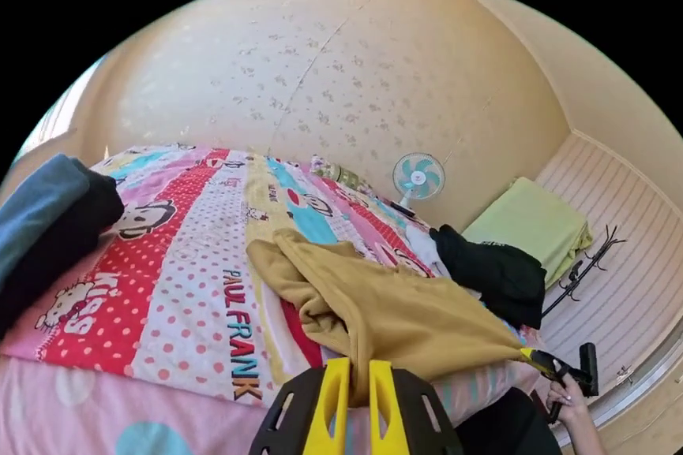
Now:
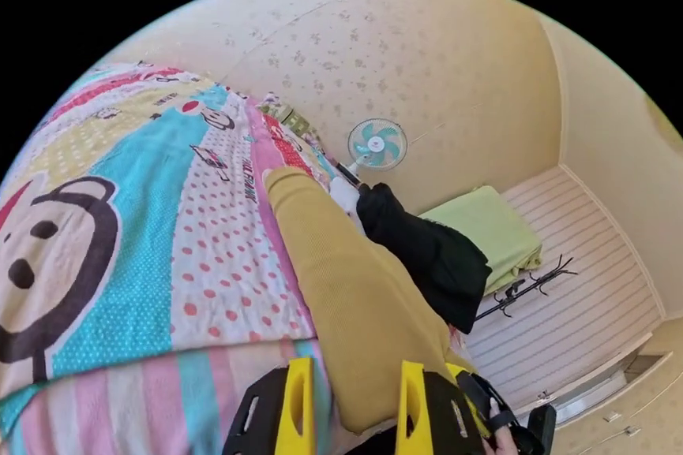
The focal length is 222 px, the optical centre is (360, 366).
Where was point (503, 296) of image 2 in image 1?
[567, 282]
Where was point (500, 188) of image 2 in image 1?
[532, 176]
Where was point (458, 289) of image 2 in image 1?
[523, 296]
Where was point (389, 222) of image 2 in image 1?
[464, 261]
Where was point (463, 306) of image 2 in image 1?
[529, 308]
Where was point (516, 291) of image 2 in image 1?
[578, 274]
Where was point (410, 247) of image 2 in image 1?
[480, 275]
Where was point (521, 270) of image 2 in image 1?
[577, 251]
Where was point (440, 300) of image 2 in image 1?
[511, 309]
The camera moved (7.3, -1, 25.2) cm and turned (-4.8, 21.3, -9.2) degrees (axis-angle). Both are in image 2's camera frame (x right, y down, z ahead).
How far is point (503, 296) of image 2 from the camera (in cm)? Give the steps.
Same point in image 1: (567, 282)
Lens distortion: too large to triangulate
Depth ≈ 189.2 cm
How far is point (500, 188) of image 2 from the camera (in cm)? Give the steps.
Same point in image 1: (532, 176)
Lens distortion: too large to triangulate
Depth ≈ 173.3 cm
